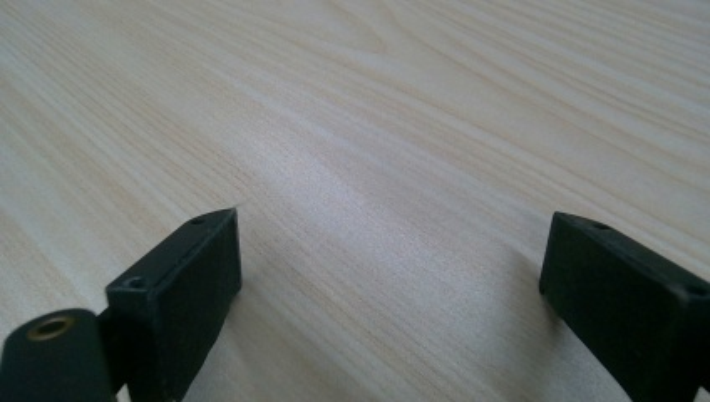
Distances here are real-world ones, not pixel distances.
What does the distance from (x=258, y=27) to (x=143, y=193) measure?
8.6cm

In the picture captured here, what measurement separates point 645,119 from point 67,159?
0.203m

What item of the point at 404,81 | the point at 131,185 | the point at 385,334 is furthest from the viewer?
the point at 404,81

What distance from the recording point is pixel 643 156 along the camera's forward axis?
0.121m

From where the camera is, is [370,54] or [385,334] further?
[370,54]

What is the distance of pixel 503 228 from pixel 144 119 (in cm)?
12.9

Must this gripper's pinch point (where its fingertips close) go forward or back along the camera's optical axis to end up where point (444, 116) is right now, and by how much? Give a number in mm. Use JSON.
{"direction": "forward", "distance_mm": 19}

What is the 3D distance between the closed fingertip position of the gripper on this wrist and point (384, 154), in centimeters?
2.7

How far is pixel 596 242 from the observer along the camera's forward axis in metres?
0.070

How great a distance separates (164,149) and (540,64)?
145mm

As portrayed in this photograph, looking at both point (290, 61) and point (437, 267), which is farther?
point (290, 61)

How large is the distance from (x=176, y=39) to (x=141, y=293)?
133 millimetres

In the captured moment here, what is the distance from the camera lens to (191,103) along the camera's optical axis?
0.135 meters

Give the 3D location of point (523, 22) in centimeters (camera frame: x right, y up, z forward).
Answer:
(7.2, 7.7, 15.4)

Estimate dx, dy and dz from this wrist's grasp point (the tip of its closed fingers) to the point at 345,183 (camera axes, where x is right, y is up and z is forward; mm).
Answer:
(-12, 14, 6)

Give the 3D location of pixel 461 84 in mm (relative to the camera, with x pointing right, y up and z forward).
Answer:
(41, 45, 138)

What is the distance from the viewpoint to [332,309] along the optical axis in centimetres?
10.0

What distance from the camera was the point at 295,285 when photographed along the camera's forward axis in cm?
10.3

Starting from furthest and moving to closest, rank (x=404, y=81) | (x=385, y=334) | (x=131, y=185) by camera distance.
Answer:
(x=404, y=81) → (x=131, y=185) → (x=385, y=334)

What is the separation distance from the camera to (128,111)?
5.26 inches

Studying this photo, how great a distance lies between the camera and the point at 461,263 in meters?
0.105

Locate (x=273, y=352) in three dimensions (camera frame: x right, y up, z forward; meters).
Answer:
(-0.021, -0.039, 0.095)

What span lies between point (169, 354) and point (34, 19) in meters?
0.180

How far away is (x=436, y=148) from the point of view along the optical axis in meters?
0.124

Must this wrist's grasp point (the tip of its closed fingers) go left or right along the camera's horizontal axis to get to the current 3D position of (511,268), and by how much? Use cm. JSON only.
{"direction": "right", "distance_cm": 3.6}

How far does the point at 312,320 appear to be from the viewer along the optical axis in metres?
0.098

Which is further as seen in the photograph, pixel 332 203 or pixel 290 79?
pixel 290 79
